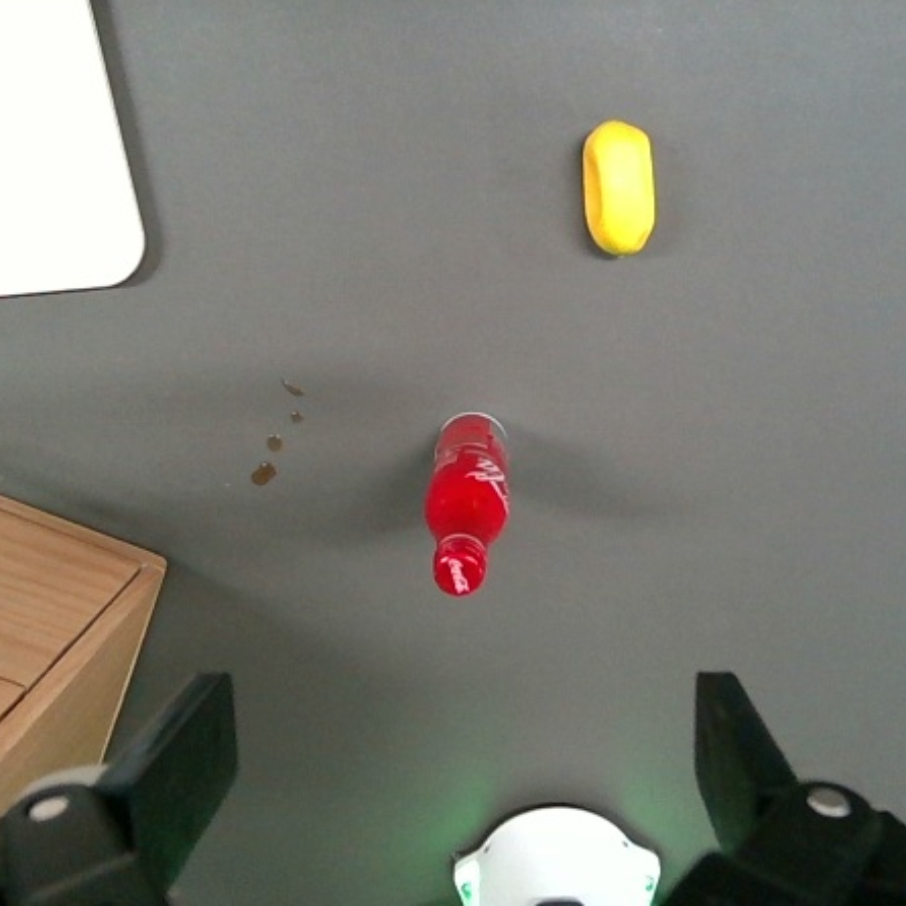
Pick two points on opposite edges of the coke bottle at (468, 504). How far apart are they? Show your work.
True span ≈ 5.0 cm
Endpoints: (425, 504), (508, 504)
Span in pixels = 508 − 425 = 83 px
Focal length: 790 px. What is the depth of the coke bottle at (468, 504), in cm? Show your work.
Depth = focal length × true span / span in pixels = 790 × 5.0 / 83 = 47.6 cm
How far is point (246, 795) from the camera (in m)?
0.699
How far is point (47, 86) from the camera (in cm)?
50.1
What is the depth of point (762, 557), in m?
0.621
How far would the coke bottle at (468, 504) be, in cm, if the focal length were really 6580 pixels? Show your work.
Depth = focal length × true span / span in pixels = 6580 × 5.0 / 83 = 396.4 cm
